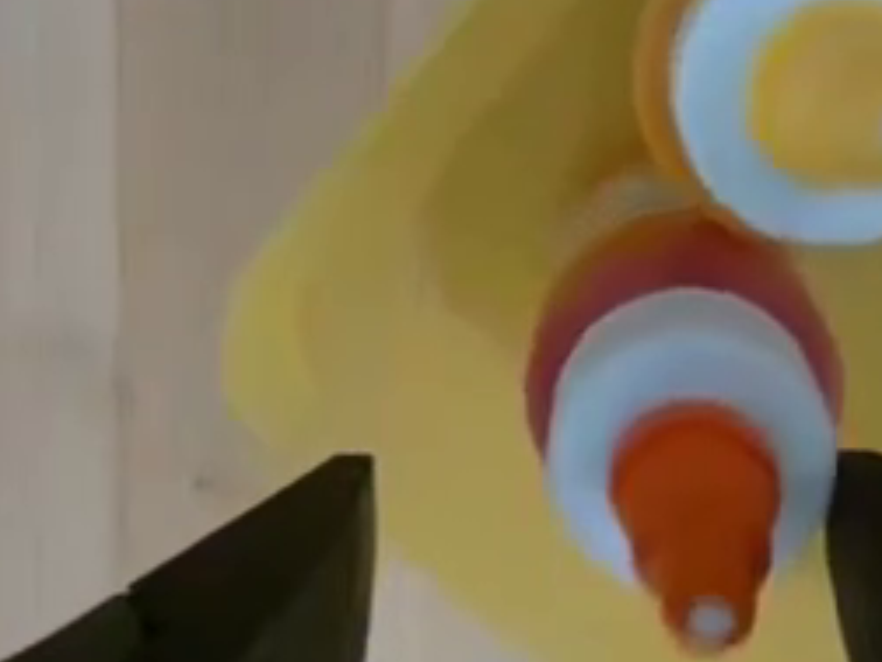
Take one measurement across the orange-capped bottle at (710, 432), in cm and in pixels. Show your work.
Real span: about 3.4 cm
Edge pixels: (535, 345), (829, 492)
Span in pixels = sqrt((829 - 535)^2 + (492 - 345)^2) = 329 px
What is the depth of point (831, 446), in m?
0.103
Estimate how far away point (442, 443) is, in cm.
21.3
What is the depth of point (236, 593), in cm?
7.2
